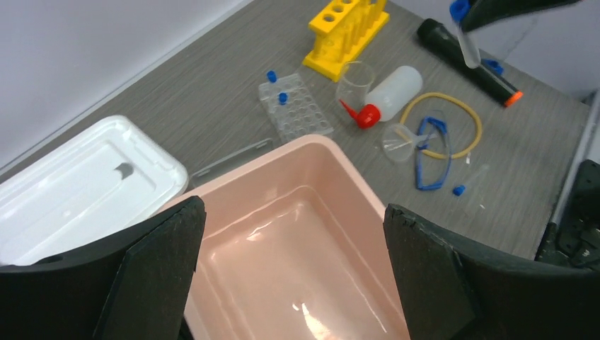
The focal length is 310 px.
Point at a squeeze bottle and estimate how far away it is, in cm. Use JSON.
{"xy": [386, 99], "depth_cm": 51.1}
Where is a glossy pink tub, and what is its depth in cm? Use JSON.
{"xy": [292, 282], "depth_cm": 41.3}
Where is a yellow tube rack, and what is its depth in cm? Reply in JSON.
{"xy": [347, 25], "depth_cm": 56.6}
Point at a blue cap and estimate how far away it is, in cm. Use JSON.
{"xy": [459, 189], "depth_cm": 49.4}
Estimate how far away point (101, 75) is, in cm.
51.9
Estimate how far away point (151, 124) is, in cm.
51.1
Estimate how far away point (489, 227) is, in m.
0.475
